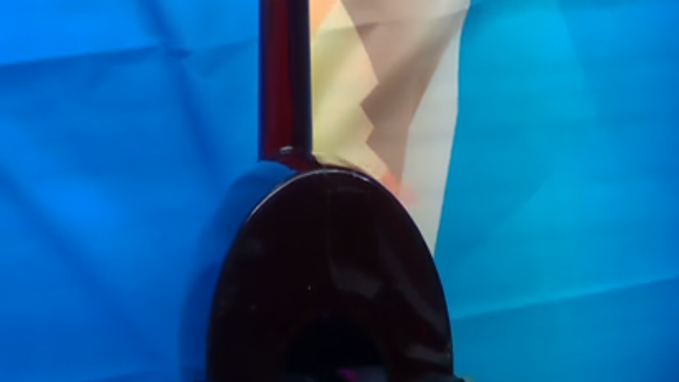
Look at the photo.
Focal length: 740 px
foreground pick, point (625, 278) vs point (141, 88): point (141, 88)
